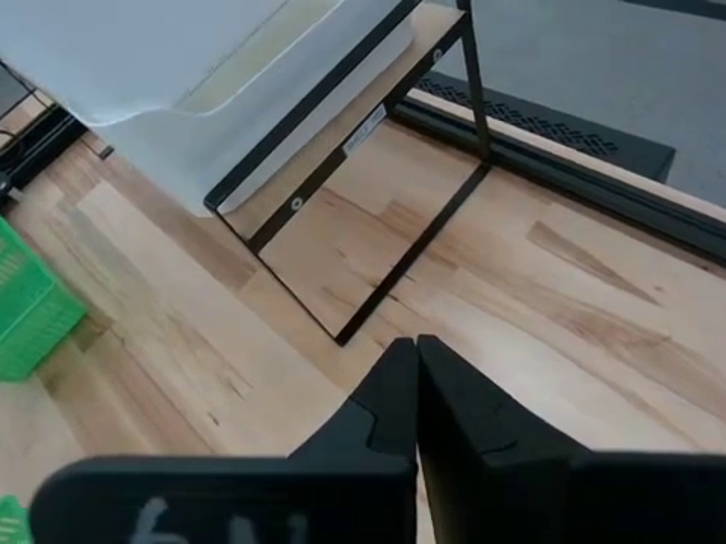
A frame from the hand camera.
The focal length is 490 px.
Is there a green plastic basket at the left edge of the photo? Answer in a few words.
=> Yes, there is
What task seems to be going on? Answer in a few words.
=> Unclear; the gripper is over a wooden surface
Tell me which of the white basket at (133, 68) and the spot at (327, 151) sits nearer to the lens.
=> The white basket
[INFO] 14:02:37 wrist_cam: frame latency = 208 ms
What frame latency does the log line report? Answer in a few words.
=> 208 ms
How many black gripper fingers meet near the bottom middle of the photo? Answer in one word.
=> Two
